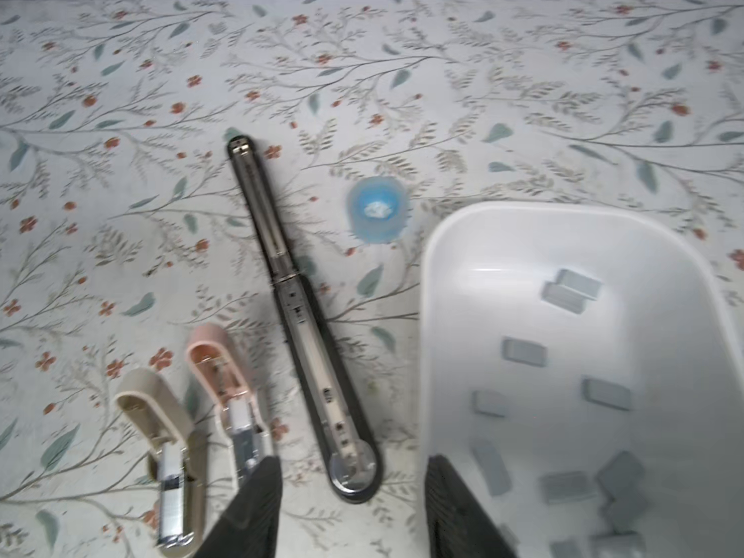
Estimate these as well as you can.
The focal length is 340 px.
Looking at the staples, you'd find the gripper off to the left in this shot.
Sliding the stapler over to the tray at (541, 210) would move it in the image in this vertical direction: up.
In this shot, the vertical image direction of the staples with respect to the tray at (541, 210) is down.
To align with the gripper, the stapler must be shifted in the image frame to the right.
